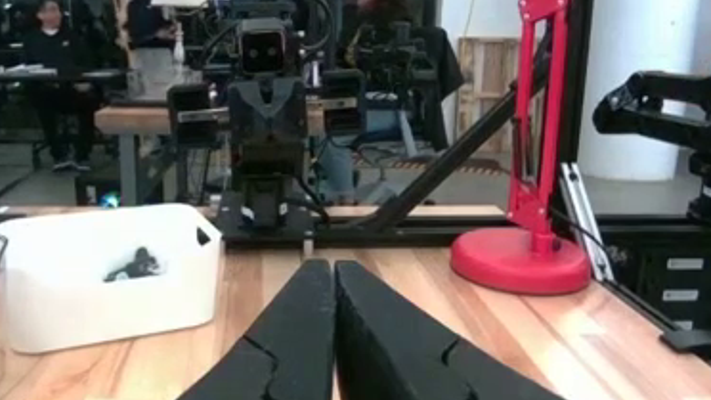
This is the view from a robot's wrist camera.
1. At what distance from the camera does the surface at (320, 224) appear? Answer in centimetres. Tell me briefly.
In this image, the depth of the surface at (320, 224) is roughly 81.0 centimeters.
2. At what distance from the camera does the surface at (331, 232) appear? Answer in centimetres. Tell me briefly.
In this image, the depth of the surface at (331, 232) is roughly 77.6 centimeters.
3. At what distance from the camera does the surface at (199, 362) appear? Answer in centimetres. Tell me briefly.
In this image, the depth of the surface at (199, 362) is roughly 50.0 centimeters.
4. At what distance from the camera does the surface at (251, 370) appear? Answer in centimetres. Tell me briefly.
In this image, the depth of the surface at (251, 370) is roughly 6.6 centimeters.
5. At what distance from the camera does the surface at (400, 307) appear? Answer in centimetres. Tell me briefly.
In this image, the depth of the surface at (400, 307) is roughly 8.7 centimeters.
